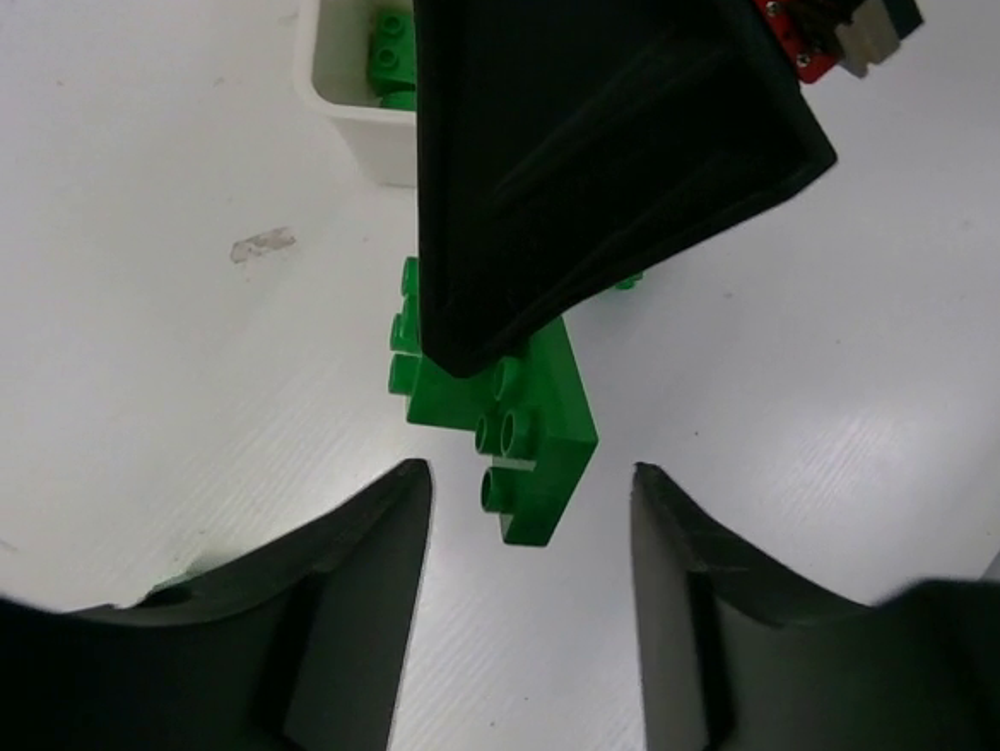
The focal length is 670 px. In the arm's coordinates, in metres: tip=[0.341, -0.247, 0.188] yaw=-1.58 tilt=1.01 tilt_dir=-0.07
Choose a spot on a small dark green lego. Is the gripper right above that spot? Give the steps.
Small dark green lego: at (525, 408)
Spot straight below the gripper: (519, 479)
Offset right in the picture ≈ -0.001 m
Offset up in the picture ≈ 0.014 m
Picture right, in the arm's axes = (cos(yaw), sin(yaw)) = (cos(-1.58), sin(-1.58)) = (-0.009, -1.000)
Picture up, in the arm's axes = (-sin(yaw), cos(yaw)) = (1.000, -0.009)
Move = offset right × picture right + offset up × picture up = -0.001 × (-0.009, -1.000) + 0.014 × (1.000, -0.009) = (0.014, 0.001) m
Target = tip + move = (0.341, -0.247) + (0.014, 0.001) = (0.355, -0.246) m
Length of the move = √(0.014² + 0.001²) = 0.014 m
Lined up (within 0.02 m)? 0.014 < 0.02, so yes
